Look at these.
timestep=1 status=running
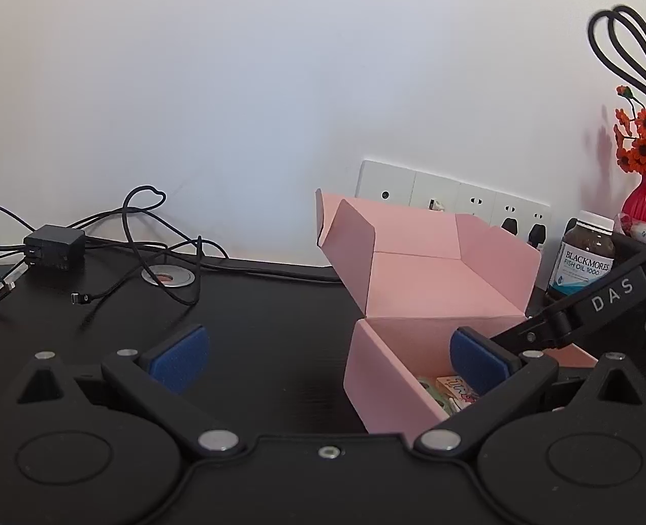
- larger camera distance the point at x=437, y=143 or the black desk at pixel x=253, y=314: point at x=437, y=143
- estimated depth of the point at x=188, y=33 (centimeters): 39.9
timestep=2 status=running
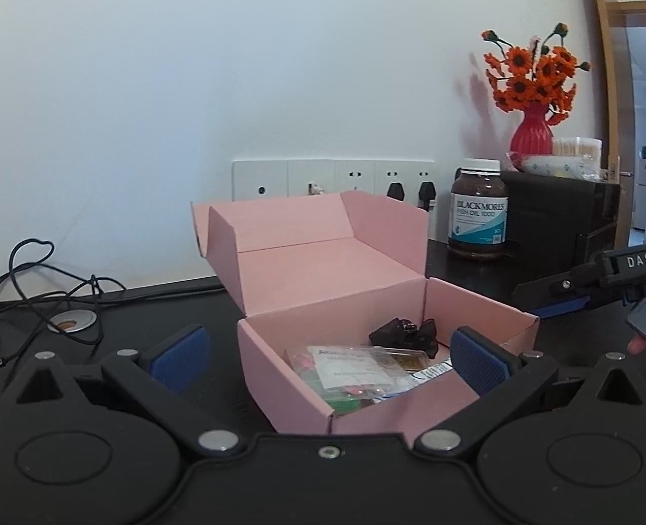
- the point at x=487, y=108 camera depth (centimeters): 79.6
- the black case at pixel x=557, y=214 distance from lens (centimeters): 53.5
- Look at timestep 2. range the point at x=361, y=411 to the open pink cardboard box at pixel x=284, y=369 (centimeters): 4.6
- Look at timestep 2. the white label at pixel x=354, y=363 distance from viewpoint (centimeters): 25.1
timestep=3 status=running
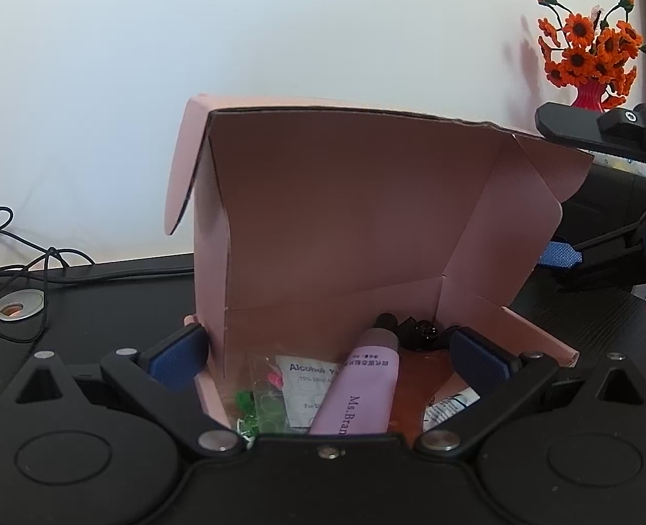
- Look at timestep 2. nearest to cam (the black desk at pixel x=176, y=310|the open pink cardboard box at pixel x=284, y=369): open pink cardboard box
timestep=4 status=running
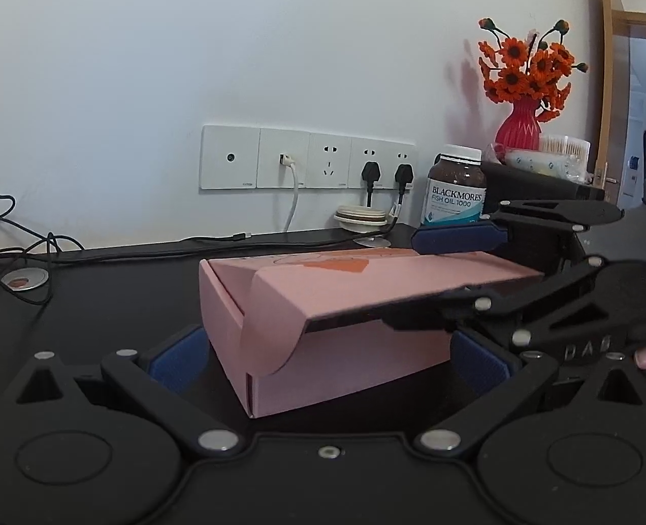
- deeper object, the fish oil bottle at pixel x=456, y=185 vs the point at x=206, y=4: fish oil bottle at pixel x=456, y=185
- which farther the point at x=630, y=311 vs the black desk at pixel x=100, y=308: black desk at pixel x=100, y=308
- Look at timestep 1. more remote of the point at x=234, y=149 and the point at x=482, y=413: point at x=234, y=149
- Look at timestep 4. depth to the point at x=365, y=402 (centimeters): 22.9
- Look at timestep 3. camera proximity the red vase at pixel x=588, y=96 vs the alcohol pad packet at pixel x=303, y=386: alcohol pad packet
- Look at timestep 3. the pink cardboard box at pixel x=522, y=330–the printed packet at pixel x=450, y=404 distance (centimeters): 5.8
